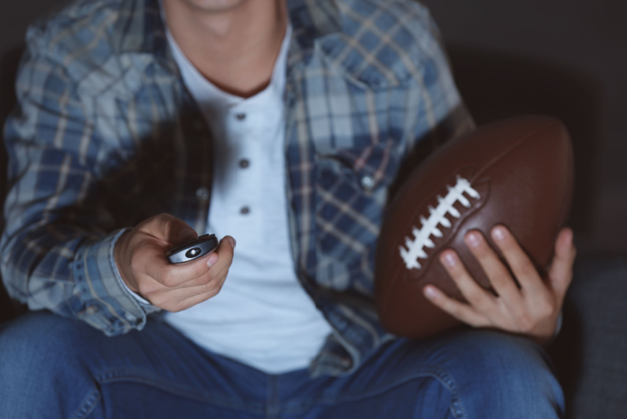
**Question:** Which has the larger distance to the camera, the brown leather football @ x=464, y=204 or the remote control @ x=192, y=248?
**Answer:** the brown leather football

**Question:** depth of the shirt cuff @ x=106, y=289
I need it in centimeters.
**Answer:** ~99.8 cm

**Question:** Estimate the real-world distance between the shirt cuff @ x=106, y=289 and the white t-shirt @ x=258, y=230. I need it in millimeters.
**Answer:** ~230 mm

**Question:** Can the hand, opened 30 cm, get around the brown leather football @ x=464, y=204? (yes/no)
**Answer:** yes

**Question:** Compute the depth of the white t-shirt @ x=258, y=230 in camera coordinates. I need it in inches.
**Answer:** ~45.5 in

